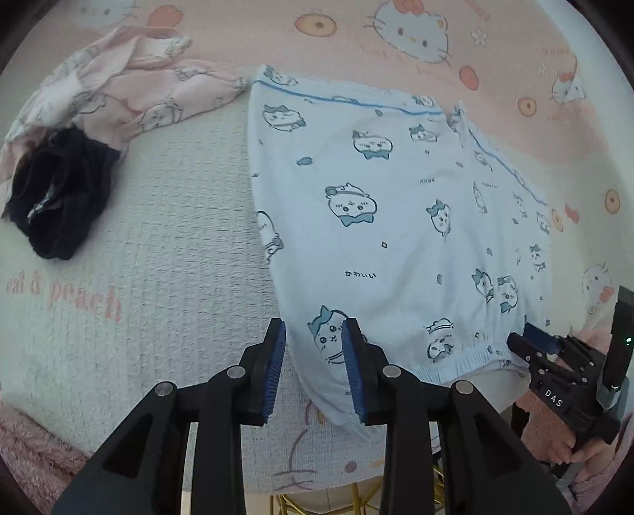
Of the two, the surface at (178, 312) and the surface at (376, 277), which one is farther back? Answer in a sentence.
The surface at (376, 277) lies farther out.
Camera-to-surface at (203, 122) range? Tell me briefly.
18.8 cm from the camera.
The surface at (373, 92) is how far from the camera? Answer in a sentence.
Its depth is about 25.5 cm.
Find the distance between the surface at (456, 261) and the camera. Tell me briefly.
19.9 cm.
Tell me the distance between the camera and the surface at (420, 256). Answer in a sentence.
Its depth is about 19.0 cm.
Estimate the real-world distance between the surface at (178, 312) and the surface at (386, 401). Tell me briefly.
Around 13.8 cm, point to point.
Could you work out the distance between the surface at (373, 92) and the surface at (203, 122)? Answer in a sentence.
They're about 21.7 cm apart.
